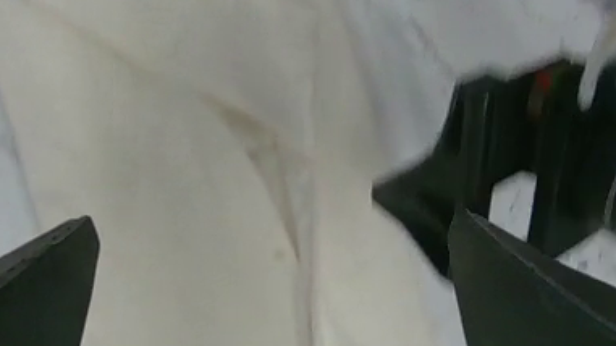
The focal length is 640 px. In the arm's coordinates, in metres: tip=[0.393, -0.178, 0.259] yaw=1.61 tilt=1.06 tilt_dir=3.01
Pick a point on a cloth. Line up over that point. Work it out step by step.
Cloth: at (159, 8)
Spot straight below the gripper: (155, 244)
Gap right in the picture ≈ -0.002 m
Gap up in the picture ≈ 0.156 m
Picture right, in the arm's axes = (cos(yaw), sin(yaw)) = (cos(1.61), sin(1.61)) = (-0.039, 0.999)
Picture up, in the arm's axes = (-sin(yaw), cos(yaw)) = (-0.999, -0.039)
Move = gap right × picture right + gap up × picture up = -0.002 × (-0.039, 0.999) + 0.156 × (-0.999, -0.039) = (-0.156, -0.008) m
New position = tip + move = (0.393, -0.178) + (-0.156, -0.008) = (0.237, -0.186) m
Length of the move = √((-0.156)² + (-0.008)²) = 0.156 m
Lined up already (within 0.02 m)? 0.156 ≥ 0.02, so no
